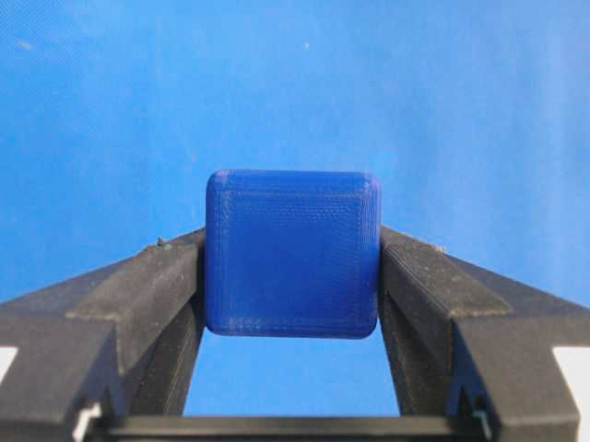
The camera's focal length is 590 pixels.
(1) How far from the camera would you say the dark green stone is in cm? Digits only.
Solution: not in frame
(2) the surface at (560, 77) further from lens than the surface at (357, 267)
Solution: yes
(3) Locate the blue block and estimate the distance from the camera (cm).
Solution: (292, 253), 13.2 cm
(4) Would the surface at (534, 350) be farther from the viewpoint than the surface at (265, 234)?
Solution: no
